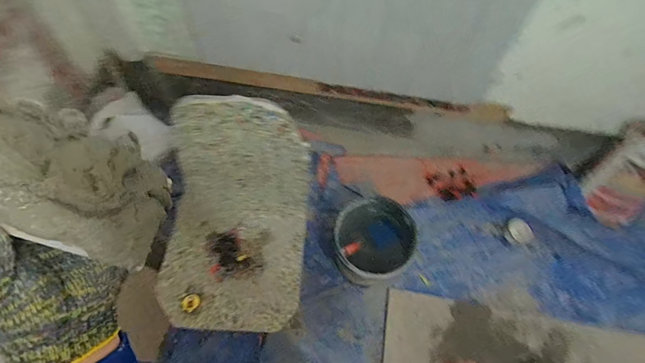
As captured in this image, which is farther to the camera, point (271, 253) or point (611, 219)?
point (611, 219)

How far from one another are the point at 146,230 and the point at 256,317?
861 mm

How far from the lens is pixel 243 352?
4.179ft

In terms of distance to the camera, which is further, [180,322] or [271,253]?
[271,253]

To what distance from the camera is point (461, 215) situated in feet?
5.651

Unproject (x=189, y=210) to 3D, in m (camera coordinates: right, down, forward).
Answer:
(-0.452, 0.099, 1.154)

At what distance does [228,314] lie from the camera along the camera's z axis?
1020 millimetres

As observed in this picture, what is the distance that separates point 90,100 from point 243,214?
0.863 metres

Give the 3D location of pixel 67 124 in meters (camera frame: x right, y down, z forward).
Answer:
(-0.191, -0.042, 0.253)

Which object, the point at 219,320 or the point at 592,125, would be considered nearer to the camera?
the point at 219,320

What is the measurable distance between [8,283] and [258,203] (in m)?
0.939

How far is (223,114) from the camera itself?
929mm

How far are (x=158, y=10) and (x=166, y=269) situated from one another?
1019mm

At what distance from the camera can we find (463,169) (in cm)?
171.1

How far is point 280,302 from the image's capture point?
1032 mm

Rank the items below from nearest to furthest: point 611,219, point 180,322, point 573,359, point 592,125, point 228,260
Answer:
point 180,322 < point 228,260 < point 573,359 < point 592,125 < point 611,219

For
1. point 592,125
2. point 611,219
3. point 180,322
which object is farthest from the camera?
point 611,219

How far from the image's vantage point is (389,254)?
57.60 inches

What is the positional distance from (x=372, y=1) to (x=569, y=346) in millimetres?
1574

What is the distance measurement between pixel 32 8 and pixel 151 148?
2.309ft

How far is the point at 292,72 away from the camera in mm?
1579

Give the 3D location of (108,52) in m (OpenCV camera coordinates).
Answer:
(-0.897, -0.543, 1.419)

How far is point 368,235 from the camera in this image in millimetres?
1475
